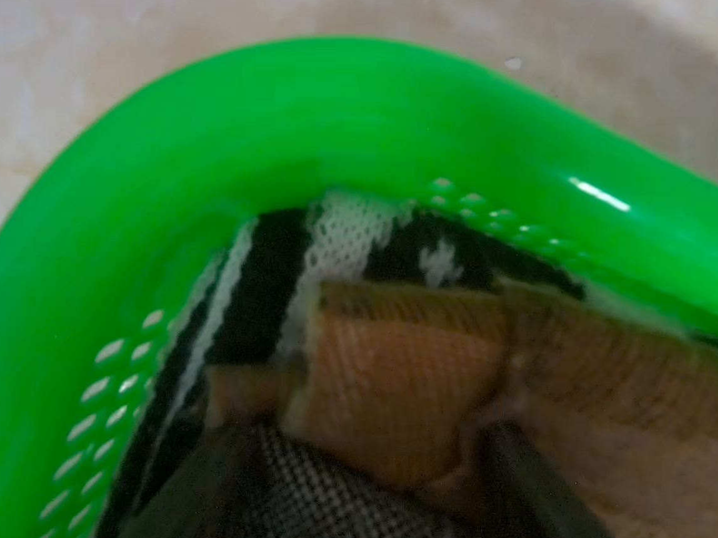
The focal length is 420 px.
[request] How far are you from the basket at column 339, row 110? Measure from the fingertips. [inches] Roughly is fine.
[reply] Approximately 3 in.
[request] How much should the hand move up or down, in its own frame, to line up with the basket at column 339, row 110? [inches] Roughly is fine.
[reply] Up by 3 in.
